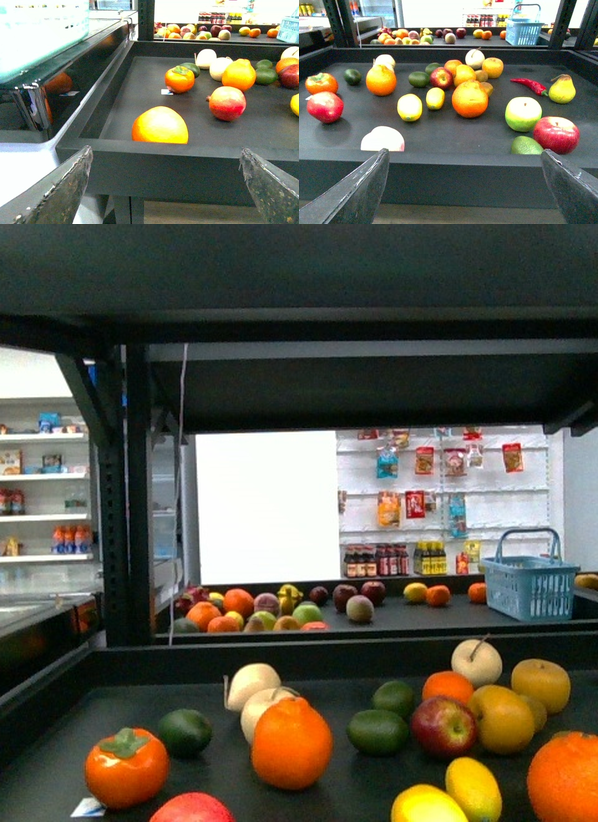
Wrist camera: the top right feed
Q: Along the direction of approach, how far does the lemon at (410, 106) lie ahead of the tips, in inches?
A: 13.6 in
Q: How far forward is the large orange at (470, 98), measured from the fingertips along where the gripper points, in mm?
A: 360 mm
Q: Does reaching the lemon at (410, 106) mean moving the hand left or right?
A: left
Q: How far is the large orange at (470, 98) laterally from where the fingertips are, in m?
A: 0.048 m to the right
